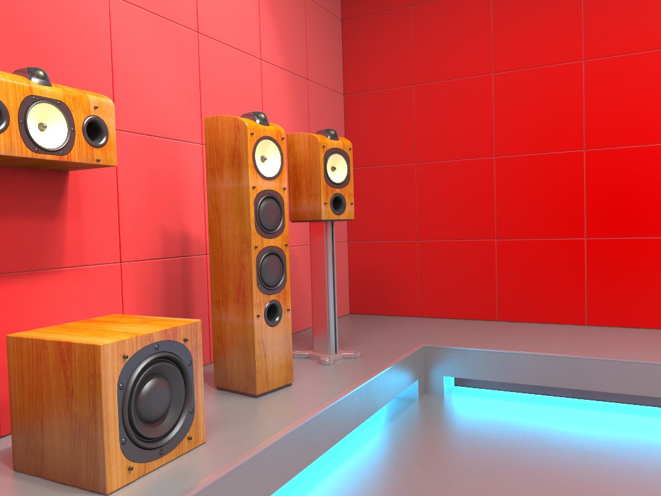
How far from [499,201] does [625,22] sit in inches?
45.8

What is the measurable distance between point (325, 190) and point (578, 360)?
4.47 ft

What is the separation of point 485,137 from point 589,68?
0.67 metres

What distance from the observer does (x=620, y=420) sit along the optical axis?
2.45m

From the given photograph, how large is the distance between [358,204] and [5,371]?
253 cm

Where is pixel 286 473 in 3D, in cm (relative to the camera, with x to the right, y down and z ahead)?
(-13, 68, 172)

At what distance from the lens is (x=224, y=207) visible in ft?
6.97

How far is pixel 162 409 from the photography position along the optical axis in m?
1.50

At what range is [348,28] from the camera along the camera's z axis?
386 cm

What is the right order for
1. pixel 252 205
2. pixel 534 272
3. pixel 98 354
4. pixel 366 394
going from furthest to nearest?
pixel 534 272 > pixel 366 394 > pixel 252 205 > pixel 98 354

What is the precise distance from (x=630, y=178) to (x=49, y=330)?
9.67ft

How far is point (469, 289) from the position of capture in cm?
358

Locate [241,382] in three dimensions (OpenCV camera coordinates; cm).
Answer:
(-33, 50, 212)

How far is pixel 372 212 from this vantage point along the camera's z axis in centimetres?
385

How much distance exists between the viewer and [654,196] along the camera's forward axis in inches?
122

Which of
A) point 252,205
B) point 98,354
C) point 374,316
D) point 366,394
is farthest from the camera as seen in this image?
point 374,316

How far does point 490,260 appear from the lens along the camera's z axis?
351 cm

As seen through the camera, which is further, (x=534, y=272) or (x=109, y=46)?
(x=534, y=272)

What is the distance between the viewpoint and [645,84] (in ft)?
10.1

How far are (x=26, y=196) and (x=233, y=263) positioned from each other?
2.34 ft

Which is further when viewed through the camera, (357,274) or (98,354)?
(357,274)

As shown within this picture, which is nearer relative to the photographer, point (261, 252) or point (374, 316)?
point (261, 252)

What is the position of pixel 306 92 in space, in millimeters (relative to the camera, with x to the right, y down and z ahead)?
(-142, -939, 3450)
